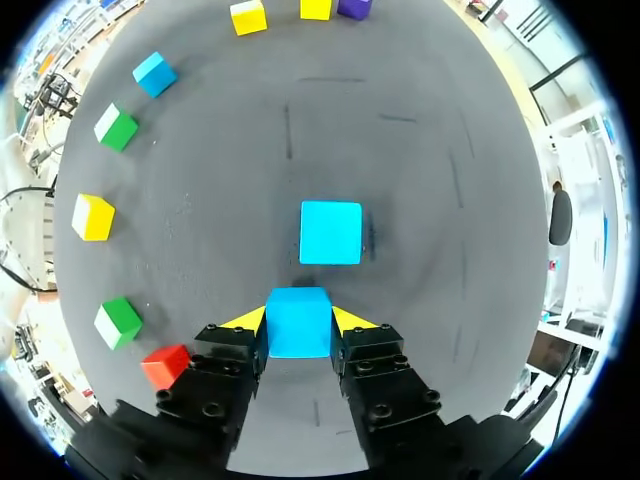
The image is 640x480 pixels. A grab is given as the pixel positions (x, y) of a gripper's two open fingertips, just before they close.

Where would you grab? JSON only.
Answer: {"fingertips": [[281, 233], [369, 233]]}

